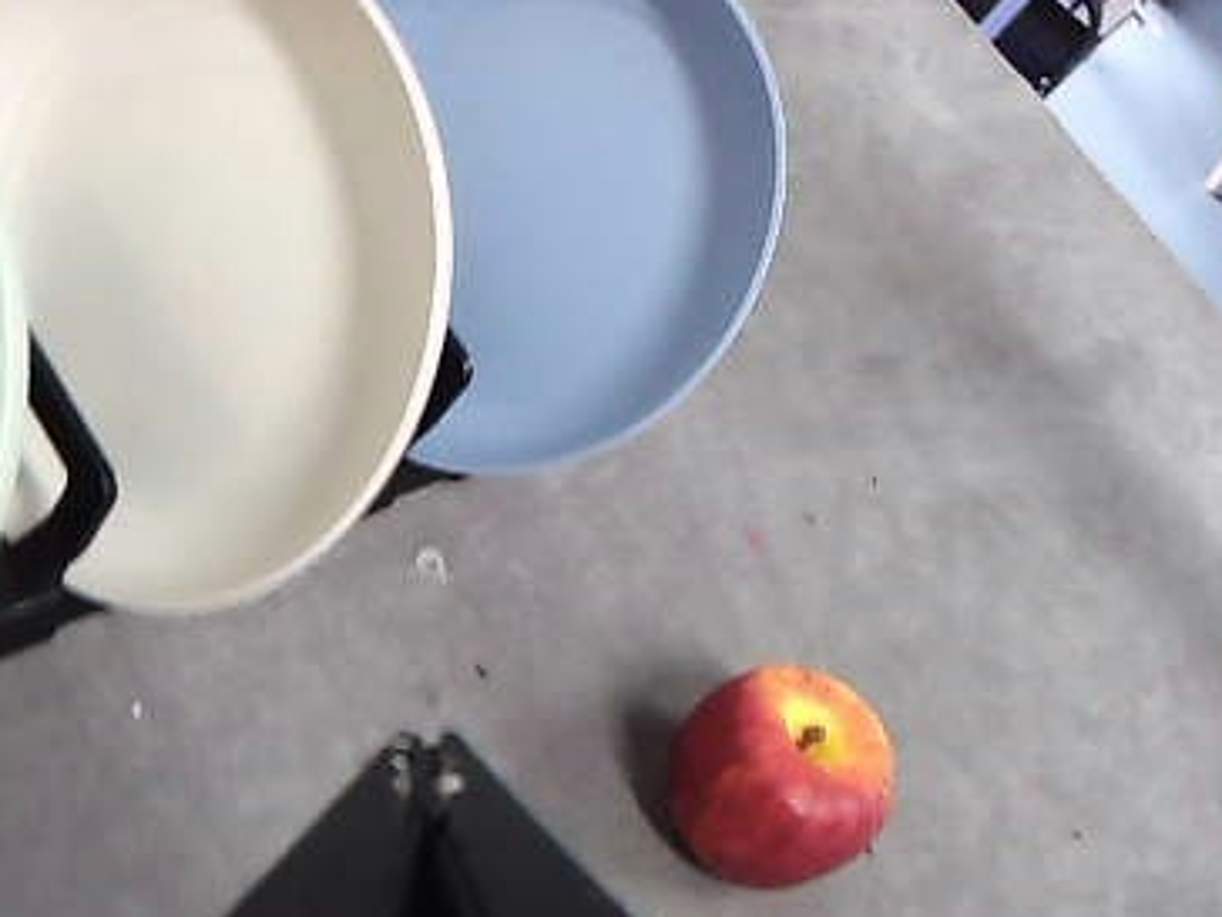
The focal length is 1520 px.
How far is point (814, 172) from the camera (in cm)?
81.6
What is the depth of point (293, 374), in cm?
43.3
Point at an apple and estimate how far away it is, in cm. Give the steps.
Pixel: (783, 754)
Edge pixels: (782, 666), (782, 885)
Size in pixels = 885 - 666 = 219 px
Actual size ≈ 7.3 cm
Depth = focal length × actual size / size in pixels = 1520 × 7.3 / 219 = 50.7 cm
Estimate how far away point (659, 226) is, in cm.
52.6
